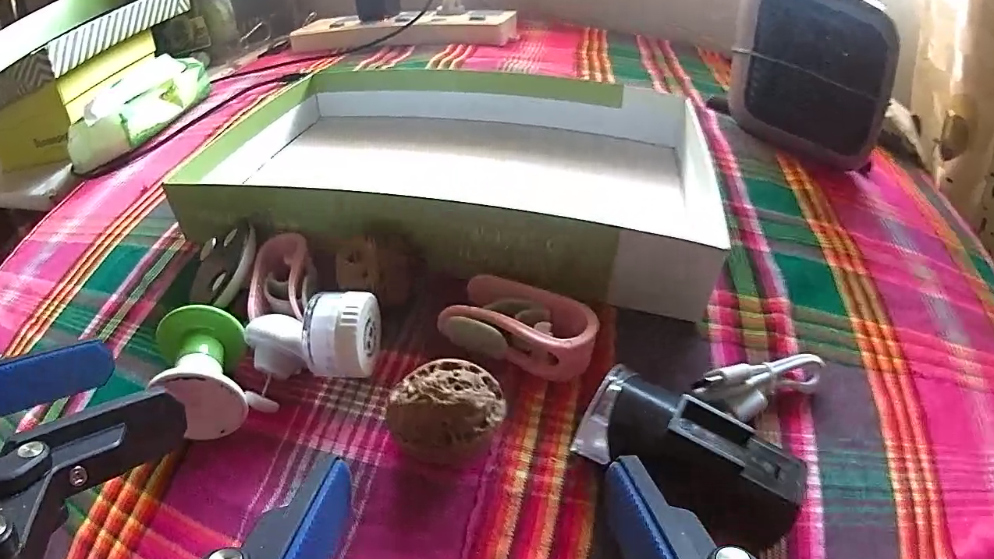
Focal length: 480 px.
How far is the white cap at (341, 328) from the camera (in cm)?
14.7
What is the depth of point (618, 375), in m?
0.128
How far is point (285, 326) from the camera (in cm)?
14.2
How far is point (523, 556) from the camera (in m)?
0.116
